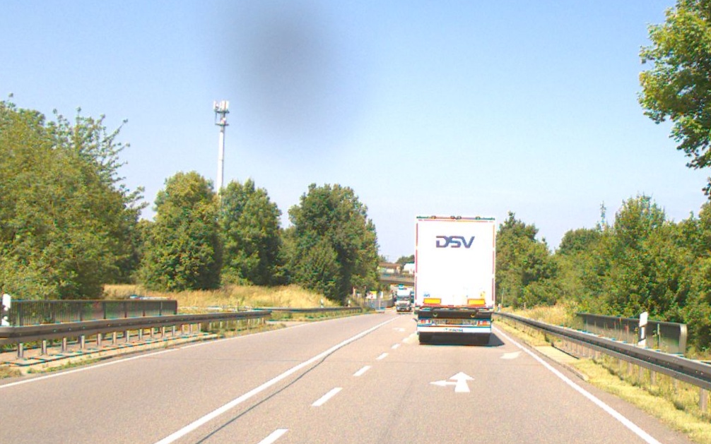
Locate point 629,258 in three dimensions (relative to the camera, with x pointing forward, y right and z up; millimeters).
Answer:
(44207, 10792, -1346)

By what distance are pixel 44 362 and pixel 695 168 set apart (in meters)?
15.4

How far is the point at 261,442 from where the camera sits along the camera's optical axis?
11.7 meters

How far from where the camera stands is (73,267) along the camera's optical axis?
129ft

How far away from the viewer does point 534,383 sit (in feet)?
66.4

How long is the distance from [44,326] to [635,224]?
26.7 meters

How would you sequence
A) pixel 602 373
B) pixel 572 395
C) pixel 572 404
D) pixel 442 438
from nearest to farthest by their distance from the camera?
pixel 442 438
pixel 572 404
pixel 572 395
pixel 602 373

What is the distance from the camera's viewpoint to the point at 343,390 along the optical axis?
60.2ft

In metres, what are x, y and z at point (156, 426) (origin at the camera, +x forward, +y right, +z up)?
(13.21, -2.24, -2.22)

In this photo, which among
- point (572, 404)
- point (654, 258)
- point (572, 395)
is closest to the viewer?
point (572, 404)

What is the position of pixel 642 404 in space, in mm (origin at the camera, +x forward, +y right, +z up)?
(15823, 4061, -2472)

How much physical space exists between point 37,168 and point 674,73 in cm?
2422

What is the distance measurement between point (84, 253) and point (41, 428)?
104 feet

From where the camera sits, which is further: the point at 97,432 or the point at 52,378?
the point at 52,378

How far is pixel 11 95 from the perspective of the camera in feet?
151

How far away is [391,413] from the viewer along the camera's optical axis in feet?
48.0

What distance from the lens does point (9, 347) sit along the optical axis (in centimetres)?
2625

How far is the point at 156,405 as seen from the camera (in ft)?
51.5

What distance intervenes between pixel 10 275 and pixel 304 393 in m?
12.0

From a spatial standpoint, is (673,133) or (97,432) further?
(673,133)

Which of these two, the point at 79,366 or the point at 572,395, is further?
the point at 79,366

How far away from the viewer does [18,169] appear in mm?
44152

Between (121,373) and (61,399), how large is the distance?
17.5 ft
